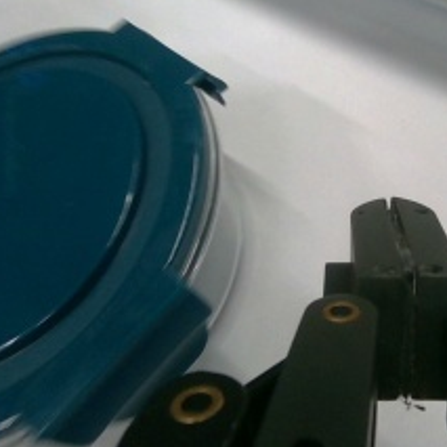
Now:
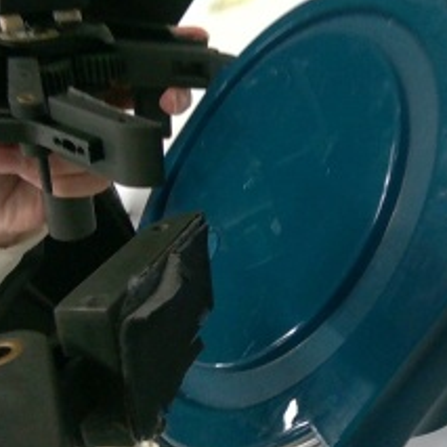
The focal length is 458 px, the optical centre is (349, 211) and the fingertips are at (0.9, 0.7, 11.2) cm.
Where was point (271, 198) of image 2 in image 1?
[2, 215]
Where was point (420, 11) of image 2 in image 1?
[173, 85]
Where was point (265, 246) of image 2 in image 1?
out of view
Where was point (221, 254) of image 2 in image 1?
out of view
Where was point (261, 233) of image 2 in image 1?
out of view
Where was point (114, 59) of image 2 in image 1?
out of view
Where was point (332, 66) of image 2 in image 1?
[86, 106]
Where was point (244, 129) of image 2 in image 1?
out of view
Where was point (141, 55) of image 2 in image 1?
out of view
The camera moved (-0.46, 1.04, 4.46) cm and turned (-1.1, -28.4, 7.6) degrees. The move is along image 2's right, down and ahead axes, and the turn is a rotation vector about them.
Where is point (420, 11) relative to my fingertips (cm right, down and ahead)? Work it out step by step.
Match in image 1: (173, 85)
Lens distortion: small
Without the rotation = (173, 85) rotated by (1.1, 28.4, -7.6) degrees = (393, 92)
Disparity in y = 92 − 11 = 81 px
Pixels from centre = 92 − 211 = -119 px
Depth = (focal length × move down − pixels from centre × move ahead) ÷ disparity = (458 × 1.04 − (-119) × 4.46) ÷ 81 = (476.32 − (-530.74)) ÷ 81 = 1007.06 ÷ 81 = 12.4 cm
Right of the camera = (x − centre x) × depth ÷ focal length = (420 − 349) × 12.4 ÷ 458 = 1.9 cm
Down from the camera = (y − centre y) × depth ÷ focal length = (11 − 211) × 12.4 ÷ 458 = -5.4 cm
From the fingertips = (right, down, depth) − fingertips = (1.9, -5.4, 12.4) − (0.9, 0.7, 11.2) = (1.0, -6.1, 1.2) cm
Would the fingertips close on that exact spot? no
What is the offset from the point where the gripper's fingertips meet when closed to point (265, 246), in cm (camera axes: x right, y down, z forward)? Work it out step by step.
Match in image 1: out of view, so can't triangulate
Estimated depth ≈ 13.0 cm
Right of the camera = (x − centre x) × depth ÷ focal length = (265 − 349) × 13.0 ÷ 458 = -2.4 cm
Down from the camera = (y − centre y) × depth ÷ focal length = (246 − 211) × 13.0 ÷ 458 = 1.0 cm
From the fingertips = (right, down, depth) − fingertips = (-2.4, 1.0, 13.0) − (0.9, 0.7, 11.2) = (-3.3, 0.3, 1.8) cm
Would the fingertips close on that exact spot? no
